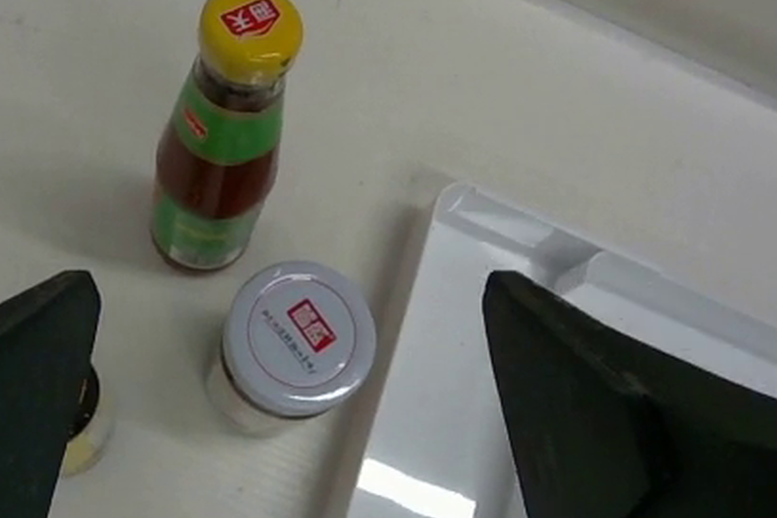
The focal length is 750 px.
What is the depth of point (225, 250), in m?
0.362
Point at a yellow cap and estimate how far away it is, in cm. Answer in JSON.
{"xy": [252, 33], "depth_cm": 23.3}
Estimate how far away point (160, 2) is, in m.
0.455
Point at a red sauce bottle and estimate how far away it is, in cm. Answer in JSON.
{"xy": [218, 153], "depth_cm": 27.9}
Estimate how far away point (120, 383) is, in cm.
36.4
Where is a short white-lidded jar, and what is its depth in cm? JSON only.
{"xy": [298, 347], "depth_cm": 29.3}
